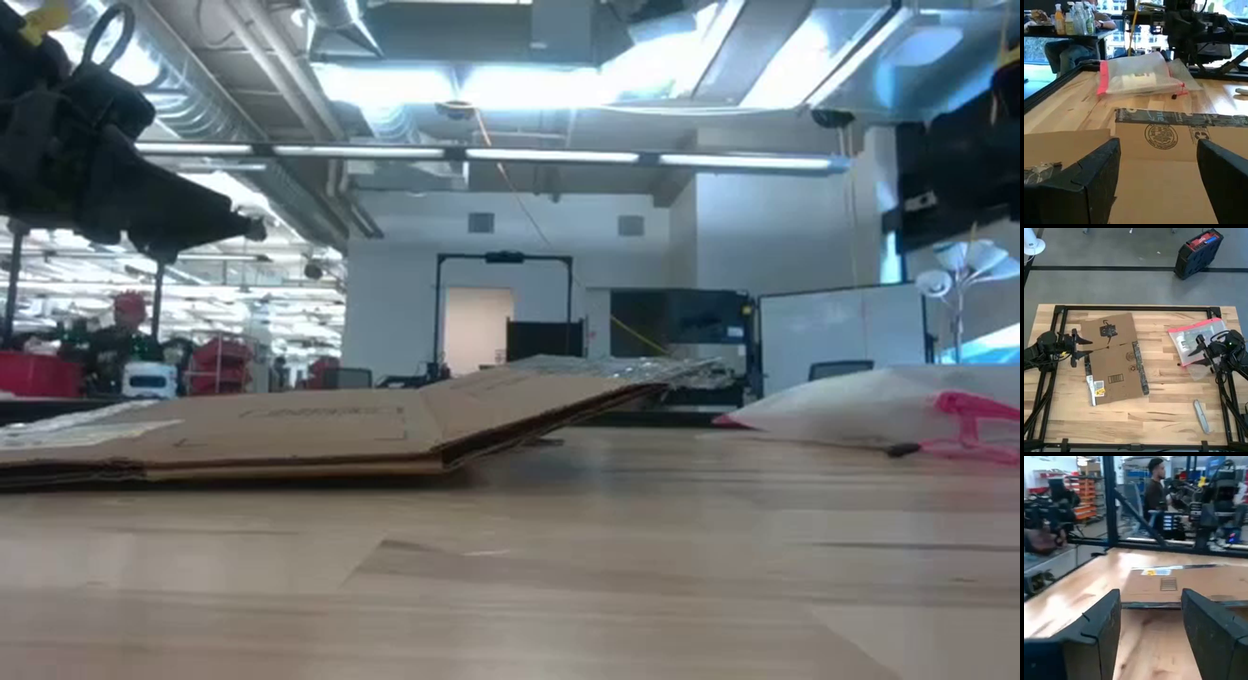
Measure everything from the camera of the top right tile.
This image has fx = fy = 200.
Prompt: How wide does the round seal at column 1161, row 135 measure in inches? Just the number.
Response: 2

